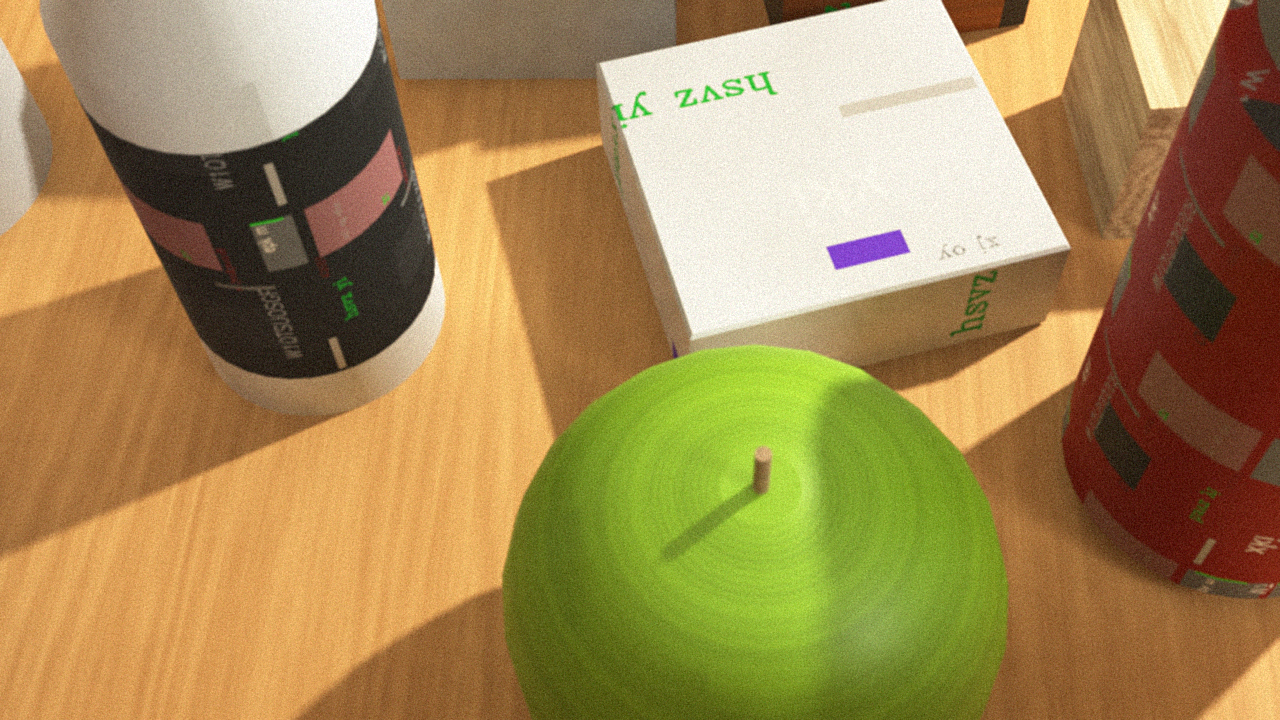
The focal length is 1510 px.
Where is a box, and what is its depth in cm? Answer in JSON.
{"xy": [828, 188], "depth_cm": 31.6}
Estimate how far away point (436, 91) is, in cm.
37.1
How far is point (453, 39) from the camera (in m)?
0.361
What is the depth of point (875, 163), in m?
0.319
